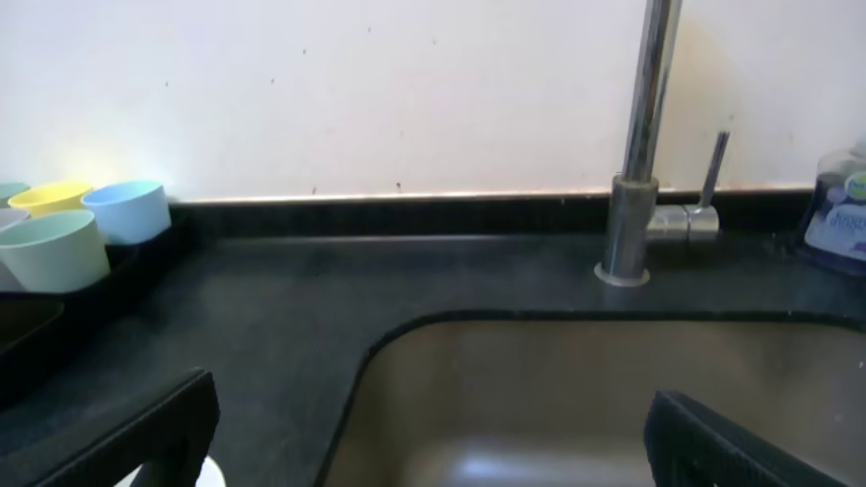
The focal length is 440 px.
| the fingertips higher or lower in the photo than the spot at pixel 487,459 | higher |
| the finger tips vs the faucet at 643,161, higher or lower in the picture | lower |
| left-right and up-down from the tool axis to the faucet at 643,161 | right: 17 centimetres, down: 3 centimetres |
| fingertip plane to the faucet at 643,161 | 29 centimetres |
